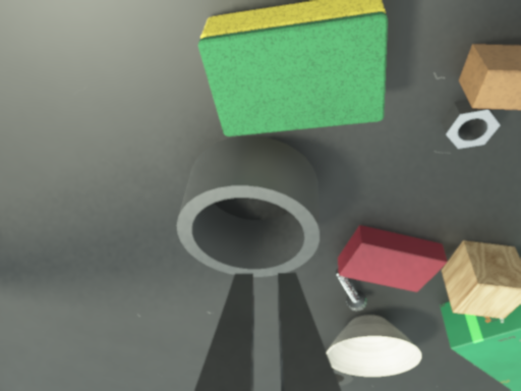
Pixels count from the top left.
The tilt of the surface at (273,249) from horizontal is 90°.
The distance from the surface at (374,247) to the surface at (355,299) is 89 mm.
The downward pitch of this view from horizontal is 44°.
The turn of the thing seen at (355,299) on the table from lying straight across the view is 64°.
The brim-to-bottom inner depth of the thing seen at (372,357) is 31 mm.
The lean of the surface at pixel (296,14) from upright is 0°.
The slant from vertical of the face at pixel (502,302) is 90°.
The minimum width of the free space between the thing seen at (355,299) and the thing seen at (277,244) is 68 mm.
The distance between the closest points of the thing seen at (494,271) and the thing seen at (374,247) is 14 mm.
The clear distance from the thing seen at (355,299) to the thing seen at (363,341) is 24 mm.
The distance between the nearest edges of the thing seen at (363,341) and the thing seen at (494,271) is 69 mm.
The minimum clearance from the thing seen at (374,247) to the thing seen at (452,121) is 100 mm.
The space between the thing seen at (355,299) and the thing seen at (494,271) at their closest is 72 mm.
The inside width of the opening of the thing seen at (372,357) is 92 mm.
